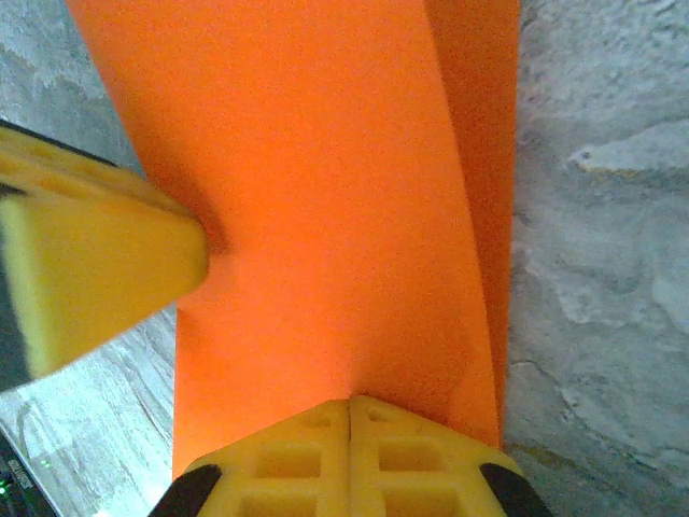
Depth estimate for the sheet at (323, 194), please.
0.082 m
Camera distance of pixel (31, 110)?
0.176 m
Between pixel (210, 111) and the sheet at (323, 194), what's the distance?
0.036 m
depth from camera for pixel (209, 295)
0.118 m
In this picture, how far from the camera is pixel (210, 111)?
0.095 m
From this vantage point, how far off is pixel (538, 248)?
0.063 m
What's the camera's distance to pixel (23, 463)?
0.372 m
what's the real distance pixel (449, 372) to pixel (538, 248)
0.027 m
